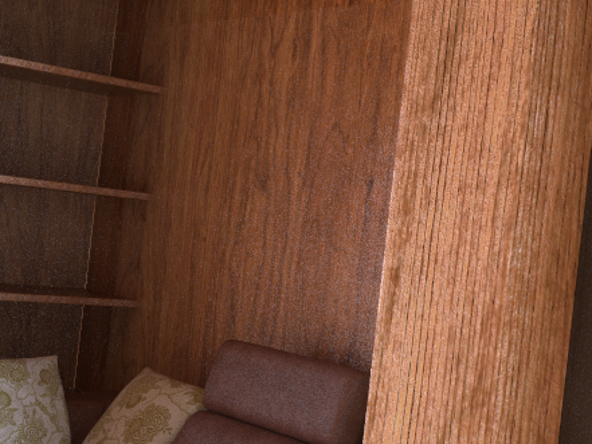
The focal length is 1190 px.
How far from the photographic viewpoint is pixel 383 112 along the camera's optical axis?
10.8 ft

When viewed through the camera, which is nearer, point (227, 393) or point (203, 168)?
point (227, 393)

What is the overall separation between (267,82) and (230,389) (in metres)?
1.00

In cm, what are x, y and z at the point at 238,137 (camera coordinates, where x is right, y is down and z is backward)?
(-18, -27, -387)

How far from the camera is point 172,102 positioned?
422cm

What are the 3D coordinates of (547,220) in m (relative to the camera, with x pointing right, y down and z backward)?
(0.13, 0.00, -0.62)

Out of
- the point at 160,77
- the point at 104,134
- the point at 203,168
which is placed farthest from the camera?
the point at 104,134

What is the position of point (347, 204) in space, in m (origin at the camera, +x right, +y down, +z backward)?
(0.15, -0.05, -3.39)

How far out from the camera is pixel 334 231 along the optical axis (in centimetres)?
342

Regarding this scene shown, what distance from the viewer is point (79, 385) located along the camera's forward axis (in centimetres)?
457

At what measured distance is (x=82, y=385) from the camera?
14.9 feet

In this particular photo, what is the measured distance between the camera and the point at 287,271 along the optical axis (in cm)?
358

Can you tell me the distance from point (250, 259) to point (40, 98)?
1200mm

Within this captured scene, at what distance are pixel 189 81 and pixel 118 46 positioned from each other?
559mm

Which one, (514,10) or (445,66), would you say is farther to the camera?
(445,66)

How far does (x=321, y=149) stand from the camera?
351cm

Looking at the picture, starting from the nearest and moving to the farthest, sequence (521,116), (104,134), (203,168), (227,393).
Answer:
(521,116), (227,393), (203,168), (104,134)

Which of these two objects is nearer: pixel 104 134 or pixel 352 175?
pixel 352 175

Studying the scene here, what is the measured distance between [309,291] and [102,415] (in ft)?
2.49

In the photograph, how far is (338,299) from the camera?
3.37 metres

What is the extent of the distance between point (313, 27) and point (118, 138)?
1.19 m

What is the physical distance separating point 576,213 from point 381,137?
2.67 metres

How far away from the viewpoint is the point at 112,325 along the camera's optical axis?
4419mm
